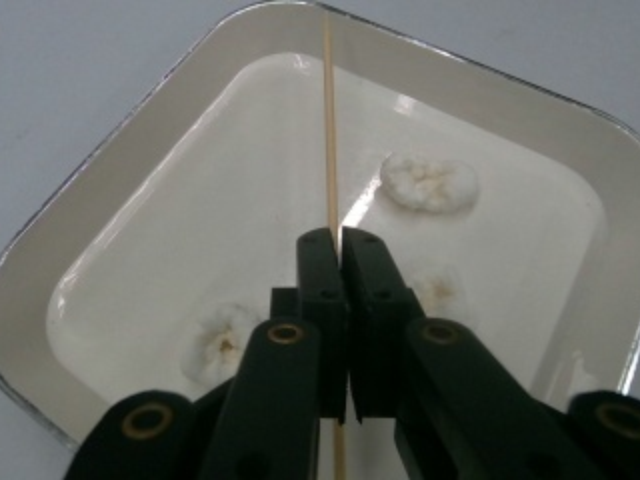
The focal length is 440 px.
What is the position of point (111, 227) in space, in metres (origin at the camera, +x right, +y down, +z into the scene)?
(-0.067, -0.004, 0.135)

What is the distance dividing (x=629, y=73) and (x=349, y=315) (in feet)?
0.49

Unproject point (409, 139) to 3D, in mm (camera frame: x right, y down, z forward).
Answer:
(30, -34, 148)

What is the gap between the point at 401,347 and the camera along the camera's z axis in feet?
0.25

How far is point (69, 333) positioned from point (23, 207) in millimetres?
51

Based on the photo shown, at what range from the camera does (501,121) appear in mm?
145

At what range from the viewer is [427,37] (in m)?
0.17

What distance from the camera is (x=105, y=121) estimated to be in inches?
6.07

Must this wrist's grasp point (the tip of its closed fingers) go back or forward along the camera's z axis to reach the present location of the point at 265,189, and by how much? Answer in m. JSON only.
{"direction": "forward", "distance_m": 0.027}

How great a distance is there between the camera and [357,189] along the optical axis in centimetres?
14.0

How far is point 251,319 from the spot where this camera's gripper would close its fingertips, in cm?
2.4

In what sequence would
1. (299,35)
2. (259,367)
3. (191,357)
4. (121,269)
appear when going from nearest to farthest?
(259,367)
(191,357)
(121,269)
(299,35)

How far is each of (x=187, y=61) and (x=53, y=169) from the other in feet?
0.20

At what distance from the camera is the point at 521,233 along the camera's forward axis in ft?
0.44

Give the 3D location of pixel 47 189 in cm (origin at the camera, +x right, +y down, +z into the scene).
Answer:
(-9.4, -1.8, 14.3)

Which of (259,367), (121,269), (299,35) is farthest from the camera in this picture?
(299,35)

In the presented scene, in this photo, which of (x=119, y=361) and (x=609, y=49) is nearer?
(x=119, y=361)

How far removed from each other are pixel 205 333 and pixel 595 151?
12.6 cm

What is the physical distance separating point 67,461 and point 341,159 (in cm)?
11.8

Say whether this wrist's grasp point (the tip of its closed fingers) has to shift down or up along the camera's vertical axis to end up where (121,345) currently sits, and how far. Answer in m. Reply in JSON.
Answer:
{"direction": "down", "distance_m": 0.023}

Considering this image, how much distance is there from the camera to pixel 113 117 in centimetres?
15.5

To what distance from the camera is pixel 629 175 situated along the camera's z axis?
13.1 cm

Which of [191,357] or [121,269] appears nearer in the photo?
[191,357]

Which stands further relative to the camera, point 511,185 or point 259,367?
point 511,185

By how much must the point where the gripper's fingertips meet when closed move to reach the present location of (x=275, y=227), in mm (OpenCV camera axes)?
(-16, -12, 21)

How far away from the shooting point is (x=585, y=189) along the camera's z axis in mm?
140

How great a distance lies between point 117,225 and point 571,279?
13.8cm
